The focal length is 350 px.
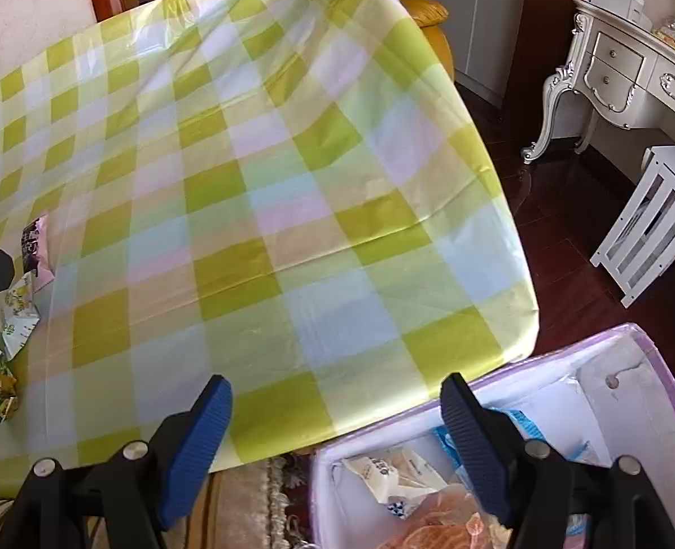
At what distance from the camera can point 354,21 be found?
26.7 centimetres

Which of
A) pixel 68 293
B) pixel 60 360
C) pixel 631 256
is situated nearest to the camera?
pixel 60 360

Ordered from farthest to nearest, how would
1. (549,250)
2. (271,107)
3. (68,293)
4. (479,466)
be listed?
(549,250)
(271,107)
(68,293)
(479,466)

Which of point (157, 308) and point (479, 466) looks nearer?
point (479, 466)

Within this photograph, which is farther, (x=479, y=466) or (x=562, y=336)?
(x=562, y=336)

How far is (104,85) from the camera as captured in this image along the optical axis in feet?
1.324

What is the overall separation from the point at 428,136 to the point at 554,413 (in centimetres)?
29.8

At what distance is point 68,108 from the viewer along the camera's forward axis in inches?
15.24

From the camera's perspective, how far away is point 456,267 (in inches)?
9.18

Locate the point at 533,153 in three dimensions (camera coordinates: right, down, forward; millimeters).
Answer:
(839, -530, 1260)

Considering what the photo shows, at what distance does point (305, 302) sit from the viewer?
0.220m

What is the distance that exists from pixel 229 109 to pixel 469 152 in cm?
27.3

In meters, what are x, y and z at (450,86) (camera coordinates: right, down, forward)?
(0.086, -0.145, 0.228)

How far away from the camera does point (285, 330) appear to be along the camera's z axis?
209 millimetres

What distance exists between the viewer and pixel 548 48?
1003 mm

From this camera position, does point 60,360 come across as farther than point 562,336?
No

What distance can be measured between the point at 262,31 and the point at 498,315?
45.5 cm

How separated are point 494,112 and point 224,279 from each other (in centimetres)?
190.3

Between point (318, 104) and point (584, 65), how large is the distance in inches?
47.65

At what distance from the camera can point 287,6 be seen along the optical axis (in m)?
0.372

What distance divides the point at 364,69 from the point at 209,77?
0.782 ft

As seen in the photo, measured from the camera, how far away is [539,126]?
4.096ft

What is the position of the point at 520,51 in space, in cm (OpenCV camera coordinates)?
(80.7, -100.3, 115.1)
